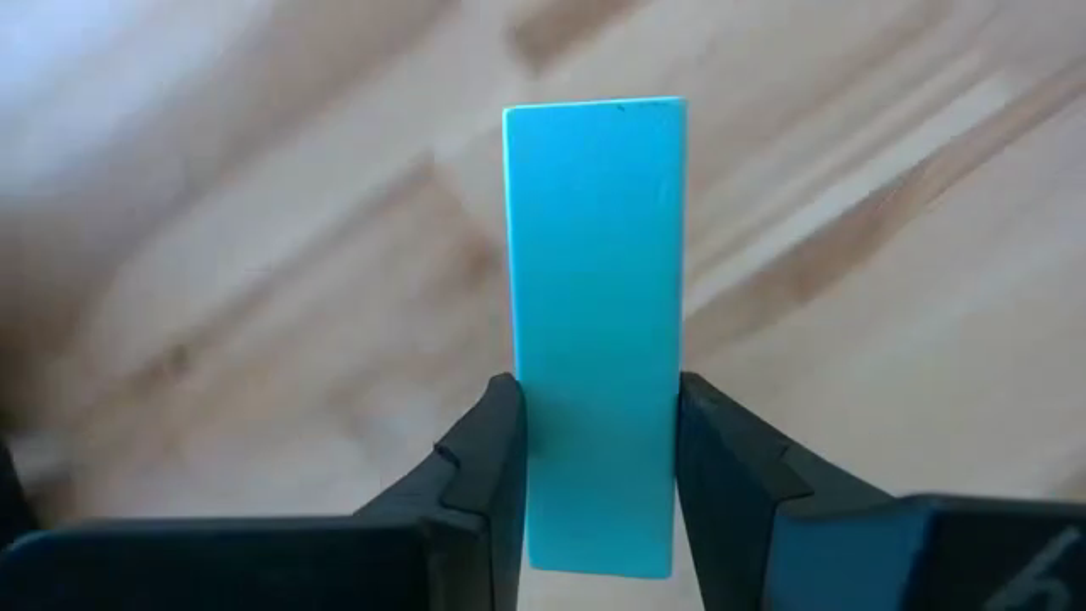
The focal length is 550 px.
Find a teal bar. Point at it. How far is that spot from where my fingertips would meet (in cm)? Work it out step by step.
Where the fingertips would meet: at (597, 406), depth ~ 11.0 cm
Teal bar: at (594, 151), depth ~ 8.9 cm
Ahead = object depth - fingertip depth = 8.9 - 11.0 = -2.1 cm
Right of the fingertips ~ -0.2 cm
Down from the fingertips ~ -4.5 cm
Straight-line distance = sqrt(ahead**2 + right**2 + down**2) = sqrt((-2.1)**2 + (-0.2)**2 + (-4.5)**2) = 5.0 cm
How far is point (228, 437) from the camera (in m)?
0.18
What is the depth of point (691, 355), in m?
0.17
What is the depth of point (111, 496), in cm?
18.0
